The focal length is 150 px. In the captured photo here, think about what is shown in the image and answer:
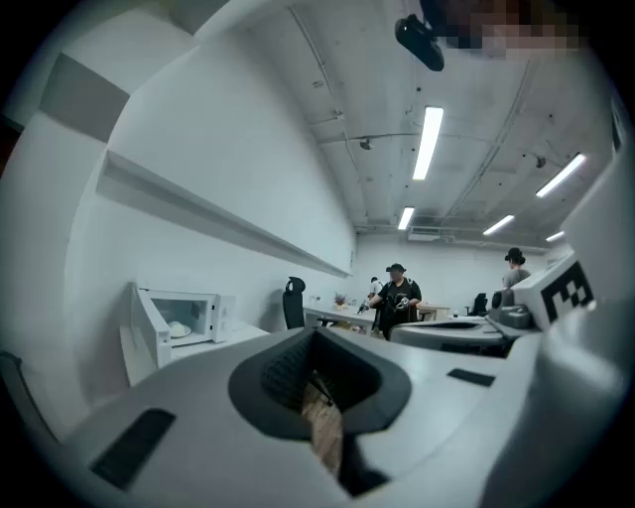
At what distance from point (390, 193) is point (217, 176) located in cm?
333.6

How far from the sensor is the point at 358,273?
15.430 ft

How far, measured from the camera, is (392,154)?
6.660 feet

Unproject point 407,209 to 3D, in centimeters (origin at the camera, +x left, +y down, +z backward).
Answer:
(-191.7, -92.8, -286.0)

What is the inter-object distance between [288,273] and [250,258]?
57.7cm

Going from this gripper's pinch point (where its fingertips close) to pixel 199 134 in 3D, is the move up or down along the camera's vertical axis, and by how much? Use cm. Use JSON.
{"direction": "up", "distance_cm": 67.1}

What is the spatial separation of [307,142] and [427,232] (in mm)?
4284

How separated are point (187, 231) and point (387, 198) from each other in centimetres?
365.4

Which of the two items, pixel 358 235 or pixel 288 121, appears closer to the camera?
pixel 288 121

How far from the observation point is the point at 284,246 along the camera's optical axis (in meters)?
1.568

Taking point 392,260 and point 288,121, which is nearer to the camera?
point 288,121

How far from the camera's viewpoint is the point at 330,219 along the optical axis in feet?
8.114

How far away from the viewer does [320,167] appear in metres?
2.003

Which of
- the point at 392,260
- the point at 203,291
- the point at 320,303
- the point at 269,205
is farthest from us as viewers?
the point at 392,260

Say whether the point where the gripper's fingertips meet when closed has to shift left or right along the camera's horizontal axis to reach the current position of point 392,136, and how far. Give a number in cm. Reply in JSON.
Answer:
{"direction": "right", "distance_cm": 91.2}

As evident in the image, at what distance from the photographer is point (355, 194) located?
119.91 inches

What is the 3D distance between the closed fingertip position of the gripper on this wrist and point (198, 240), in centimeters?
97.9

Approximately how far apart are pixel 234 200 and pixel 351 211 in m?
3.298

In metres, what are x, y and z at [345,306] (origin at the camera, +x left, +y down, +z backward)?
(-0.409, 0.774, -2.089)

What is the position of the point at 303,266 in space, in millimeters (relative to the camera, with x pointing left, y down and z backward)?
(192, 176, -1956)

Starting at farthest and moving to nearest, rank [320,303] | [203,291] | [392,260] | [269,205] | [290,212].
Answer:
[392,260]
[320,303]
[290,212]
[269,205]
[203,291]

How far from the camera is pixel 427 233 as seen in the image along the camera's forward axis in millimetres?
3955

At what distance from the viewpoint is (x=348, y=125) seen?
1.592 meters

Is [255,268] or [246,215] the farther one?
[255,268]

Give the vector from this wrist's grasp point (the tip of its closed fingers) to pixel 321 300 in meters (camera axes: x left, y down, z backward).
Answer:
(-0.067, 0.781, -2.463)

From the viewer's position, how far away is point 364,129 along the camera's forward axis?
161.5 centimetres

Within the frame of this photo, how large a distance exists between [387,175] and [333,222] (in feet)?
4.619
